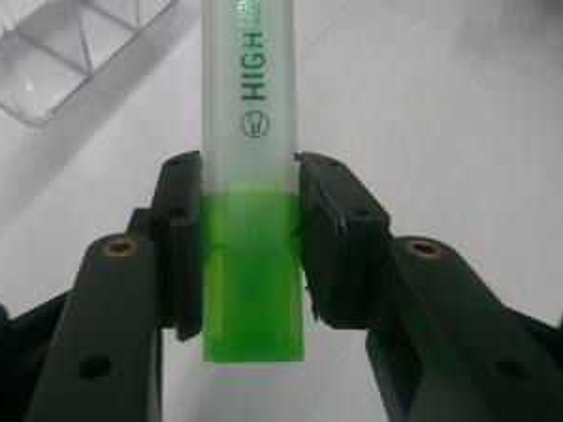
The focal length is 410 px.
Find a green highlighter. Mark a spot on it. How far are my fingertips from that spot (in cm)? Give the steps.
Where the fingertips would meet: at (240, 208), depth ≈ 10.8 cm
Green highlighter: at (251, 142), depth ≈ 9.4 cm
Ahead = object depth - fingertip depth = 9.4 - 10.8 = -1.4 cm
Right of the fingertips ≈ 0.2 cm
Down from the fingertips ≈ -1.5 cm
Distance = sqrt(ahead^2 + right^2 + down^2) = sqrt((-1.4)^2 + 0.2^2 + (-1.5)^2) = 2.1 cm
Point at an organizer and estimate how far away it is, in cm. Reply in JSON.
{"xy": [49, 57], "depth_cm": 18.9}
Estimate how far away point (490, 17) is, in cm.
28.0
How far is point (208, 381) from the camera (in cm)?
16.6
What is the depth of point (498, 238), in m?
0.21
